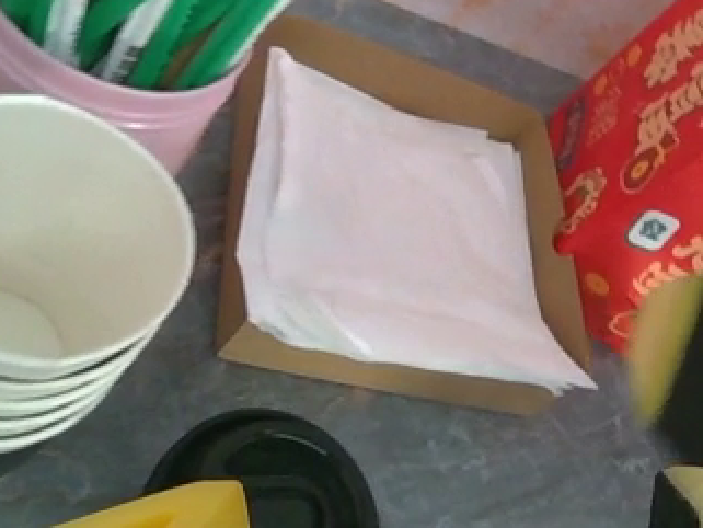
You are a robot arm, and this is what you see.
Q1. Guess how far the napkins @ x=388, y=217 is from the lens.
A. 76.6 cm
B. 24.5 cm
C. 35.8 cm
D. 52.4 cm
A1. D

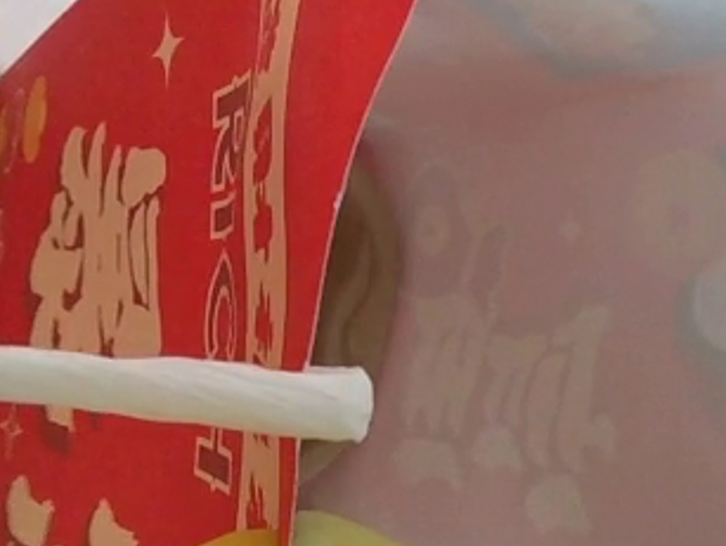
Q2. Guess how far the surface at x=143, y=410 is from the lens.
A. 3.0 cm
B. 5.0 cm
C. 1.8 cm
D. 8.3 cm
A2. D

